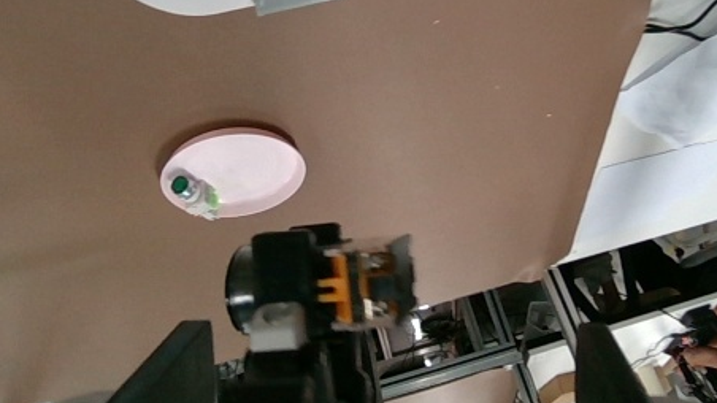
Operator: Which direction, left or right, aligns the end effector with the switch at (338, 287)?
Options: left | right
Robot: left
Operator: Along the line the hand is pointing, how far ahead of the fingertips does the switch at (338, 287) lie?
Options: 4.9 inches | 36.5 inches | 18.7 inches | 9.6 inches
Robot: 4.9 inches
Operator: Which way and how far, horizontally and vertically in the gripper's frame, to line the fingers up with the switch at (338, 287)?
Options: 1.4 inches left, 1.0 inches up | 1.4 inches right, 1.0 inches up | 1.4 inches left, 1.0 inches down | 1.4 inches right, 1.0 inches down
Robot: 1.4 inches left, 1.0 inches down
